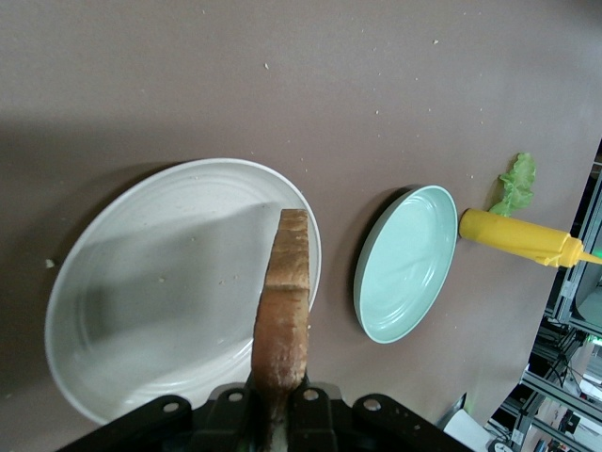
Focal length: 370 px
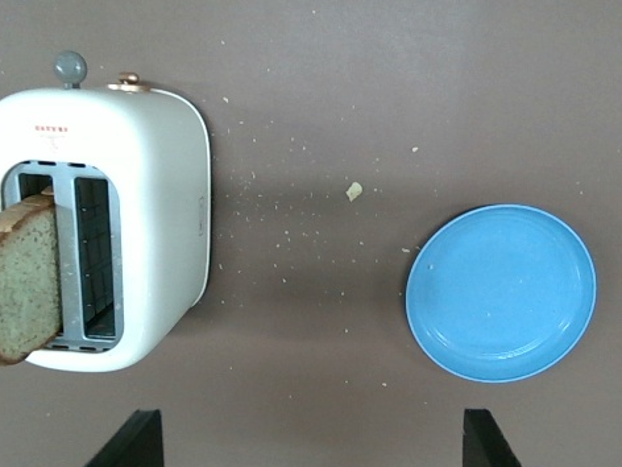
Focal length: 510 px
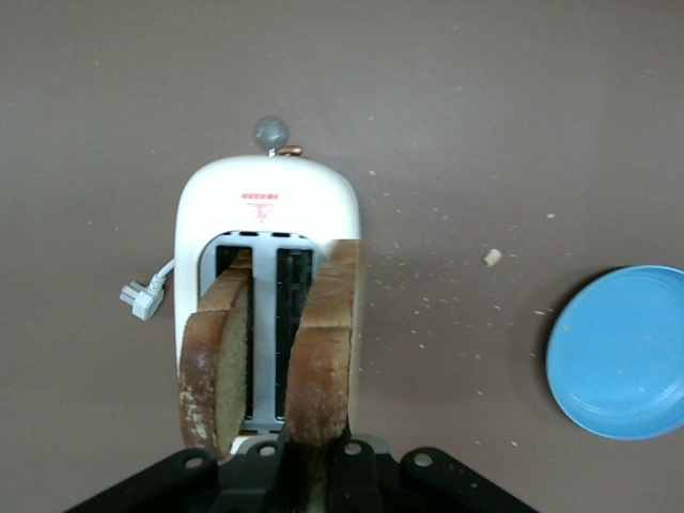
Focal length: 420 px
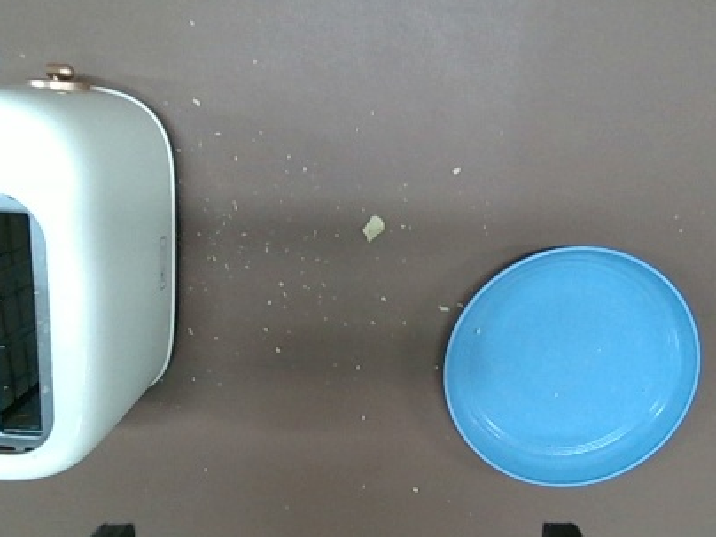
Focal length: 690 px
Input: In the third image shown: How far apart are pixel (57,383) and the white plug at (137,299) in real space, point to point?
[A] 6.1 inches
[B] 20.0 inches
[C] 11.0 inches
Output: A
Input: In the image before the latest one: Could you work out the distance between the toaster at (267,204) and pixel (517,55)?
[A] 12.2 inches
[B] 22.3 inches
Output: A
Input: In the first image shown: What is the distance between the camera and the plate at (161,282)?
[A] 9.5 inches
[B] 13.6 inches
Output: A
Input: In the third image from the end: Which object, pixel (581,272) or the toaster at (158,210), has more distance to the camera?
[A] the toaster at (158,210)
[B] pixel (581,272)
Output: B
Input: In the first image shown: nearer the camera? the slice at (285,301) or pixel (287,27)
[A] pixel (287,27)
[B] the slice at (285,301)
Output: B
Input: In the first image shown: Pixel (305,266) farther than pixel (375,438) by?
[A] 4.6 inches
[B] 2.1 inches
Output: B
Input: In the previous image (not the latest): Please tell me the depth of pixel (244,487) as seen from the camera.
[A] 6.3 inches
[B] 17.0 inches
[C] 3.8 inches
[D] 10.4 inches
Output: C
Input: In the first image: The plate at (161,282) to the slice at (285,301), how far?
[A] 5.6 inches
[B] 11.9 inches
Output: A
